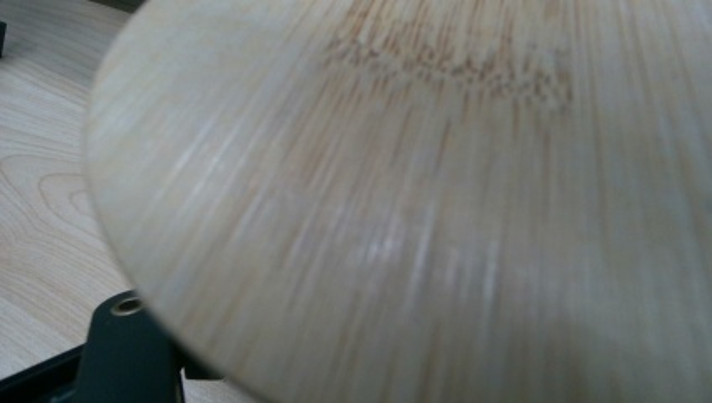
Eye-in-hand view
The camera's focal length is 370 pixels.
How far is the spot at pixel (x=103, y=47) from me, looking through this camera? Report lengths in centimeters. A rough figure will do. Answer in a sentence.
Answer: From the lens, the spot at pixel (x=103, y=47) is about 23 cm away.
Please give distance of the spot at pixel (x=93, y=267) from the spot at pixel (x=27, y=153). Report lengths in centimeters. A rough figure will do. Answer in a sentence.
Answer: The spot at pixel (x=93, y=267) and the spot at pixel (x=27, y=153) sit about 9 cm from each other.
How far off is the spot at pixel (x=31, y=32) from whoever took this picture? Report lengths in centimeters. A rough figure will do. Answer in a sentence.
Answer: From where the picture was taken, the spot at pixel (x=31, y=32) is about 24 cm away.
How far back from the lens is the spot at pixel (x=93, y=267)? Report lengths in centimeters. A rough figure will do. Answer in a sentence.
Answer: The distance between the lens and the spot at pixel (x=93, y=267) is 15 cm.
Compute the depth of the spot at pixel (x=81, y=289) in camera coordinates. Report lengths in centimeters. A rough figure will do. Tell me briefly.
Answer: The spot at pixel (x=81, y=289) sits 14 cm from the camera.
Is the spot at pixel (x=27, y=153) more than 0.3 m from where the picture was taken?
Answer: Nope
